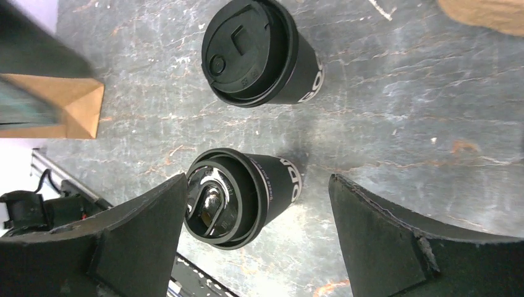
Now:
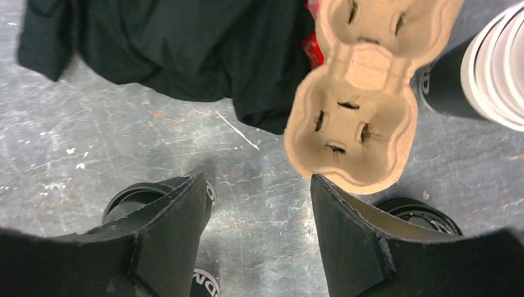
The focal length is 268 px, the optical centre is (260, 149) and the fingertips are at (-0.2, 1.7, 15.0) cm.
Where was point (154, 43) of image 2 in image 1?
out of view
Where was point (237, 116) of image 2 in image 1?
out of view
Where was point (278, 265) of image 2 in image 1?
[381, 173]
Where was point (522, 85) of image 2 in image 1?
out of view
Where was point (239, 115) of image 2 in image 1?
out of view
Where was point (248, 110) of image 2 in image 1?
out of view
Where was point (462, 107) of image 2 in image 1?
out of view
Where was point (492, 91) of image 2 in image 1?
out of view
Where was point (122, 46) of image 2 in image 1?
out of view
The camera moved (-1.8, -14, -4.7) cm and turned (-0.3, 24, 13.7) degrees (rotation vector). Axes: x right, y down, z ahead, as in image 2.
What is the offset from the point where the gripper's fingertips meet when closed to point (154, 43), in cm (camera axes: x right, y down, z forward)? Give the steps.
In image 1: out of view, so can't triangulate
Depth ≈ 25.9 cm
Right of the camera ≈ -10.3 cm
Down from the camera ≈ -10.4 cm
Offset = (right, down, depth) − fingertips = (-10.3, -10.4, 25.9) − (-0.2, 1.7, 15.0) = (-10.1, -12.1, 10.9) cm
Between the fingers? no
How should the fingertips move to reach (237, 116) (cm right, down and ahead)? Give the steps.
In image 1: out of view, so can't triangulate
Depth ≈ 29.4 cm
Right of the camera = (x − centre x) × depth ÷ focal length = (237 − 260) × 29.4 ÷ 268 = -2.5 cm
Down from the camera = (y − centre y) × depth ÷ focal length = (116 − 149) × 29.4 ÷ 268 = -3.6 cm
Offset = (right, down, depth) − fingertips = (-2.5, -3.6, 29.4) − (-0.2, 1.7, 15.0) = (-2.3, -5.3, 14.4) cm
Between the fingers? no
